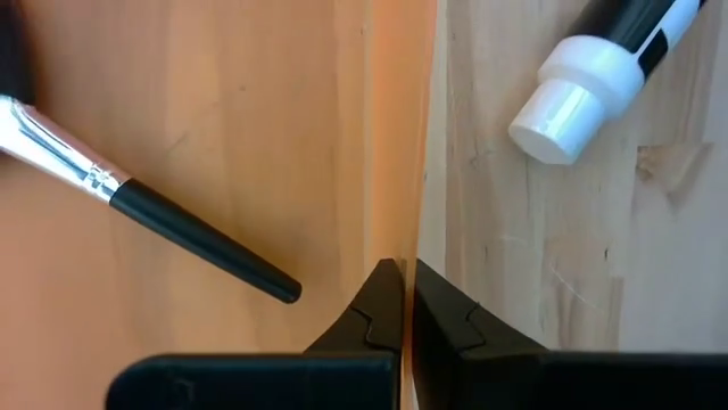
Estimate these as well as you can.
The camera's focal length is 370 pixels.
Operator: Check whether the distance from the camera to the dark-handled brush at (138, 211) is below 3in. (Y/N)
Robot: N
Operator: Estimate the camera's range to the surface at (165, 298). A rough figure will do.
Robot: 6in
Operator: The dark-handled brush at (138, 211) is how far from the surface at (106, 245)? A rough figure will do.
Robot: 1in
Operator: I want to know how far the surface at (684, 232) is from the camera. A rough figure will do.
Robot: 7in
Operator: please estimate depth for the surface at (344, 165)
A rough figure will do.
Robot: 6in
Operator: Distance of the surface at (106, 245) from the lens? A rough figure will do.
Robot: 5in
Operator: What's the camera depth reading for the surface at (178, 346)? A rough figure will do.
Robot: 6in
